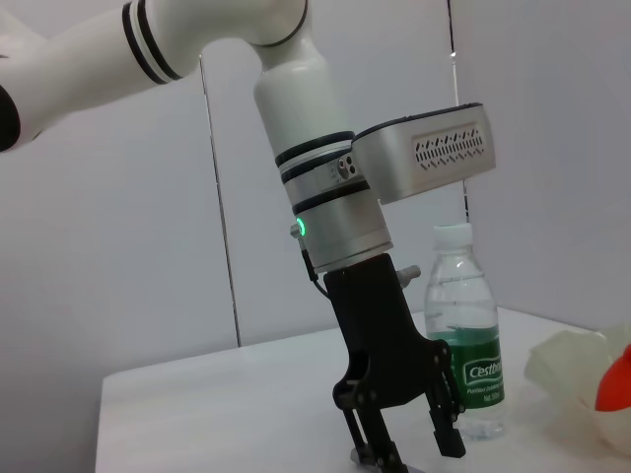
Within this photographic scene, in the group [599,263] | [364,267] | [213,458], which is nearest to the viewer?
[364,267]

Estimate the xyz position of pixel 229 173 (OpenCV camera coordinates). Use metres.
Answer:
(-0.136, -0.095, 0.877)

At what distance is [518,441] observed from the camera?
0.482 metres

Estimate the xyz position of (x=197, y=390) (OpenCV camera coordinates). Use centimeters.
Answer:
(-14.5, 17.8, 70.1)

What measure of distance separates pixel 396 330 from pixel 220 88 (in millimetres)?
580

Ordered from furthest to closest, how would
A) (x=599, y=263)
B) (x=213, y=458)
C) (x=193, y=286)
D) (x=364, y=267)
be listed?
(x=193, y=286), (x=599, y=263), (x=213, y=458), (x=364, y=267)

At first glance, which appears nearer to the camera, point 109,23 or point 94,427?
point 109,23

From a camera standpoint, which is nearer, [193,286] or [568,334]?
[568,334]

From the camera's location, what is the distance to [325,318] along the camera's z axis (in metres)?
0.929

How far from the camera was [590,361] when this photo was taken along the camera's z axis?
21.14 inches

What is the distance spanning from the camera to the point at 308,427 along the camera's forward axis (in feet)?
1.830

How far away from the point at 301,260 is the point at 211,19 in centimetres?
55.1

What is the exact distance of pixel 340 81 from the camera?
91.7cm

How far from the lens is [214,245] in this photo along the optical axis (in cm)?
87.4

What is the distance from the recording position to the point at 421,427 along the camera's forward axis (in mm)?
530

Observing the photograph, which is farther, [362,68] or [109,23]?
[362,68]

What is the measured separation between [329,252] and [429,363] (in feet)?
0.324

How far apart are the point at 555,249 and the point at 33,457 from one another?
749 millimetres

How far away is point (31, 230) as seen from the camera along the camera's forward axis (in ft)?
2.591

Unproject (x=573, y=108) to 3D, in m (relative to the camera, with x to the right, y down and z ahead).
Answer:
(0.310, -0.160, 0.745)

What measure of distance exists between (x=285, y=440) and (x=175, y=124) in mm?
494

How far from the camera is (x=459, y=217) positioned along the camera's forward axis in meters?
0.988

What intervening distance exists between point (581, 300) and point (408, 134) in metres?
0.525
